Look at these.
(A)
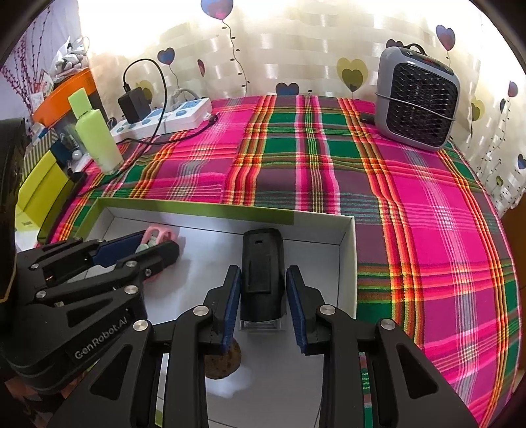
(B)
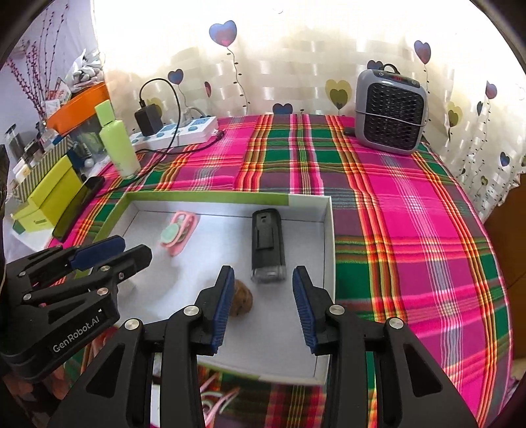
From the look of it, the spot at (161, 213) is 23.0 cm from the camera.
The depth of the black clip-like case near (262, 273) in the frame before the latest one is 11.6 cm.
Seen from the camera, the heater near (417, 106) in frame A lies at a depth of 15.7 cm.
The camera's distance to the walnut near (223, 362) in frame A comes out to 8.6 cm.
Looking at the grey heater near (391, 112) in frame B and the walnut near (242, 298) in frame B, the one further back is the grey heater.
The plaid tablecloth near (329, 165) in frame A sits 19.5 cm from the camera.
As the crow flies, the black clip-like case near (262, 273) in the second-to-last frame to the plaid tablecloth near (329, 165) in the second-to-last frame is 13.7 cm.
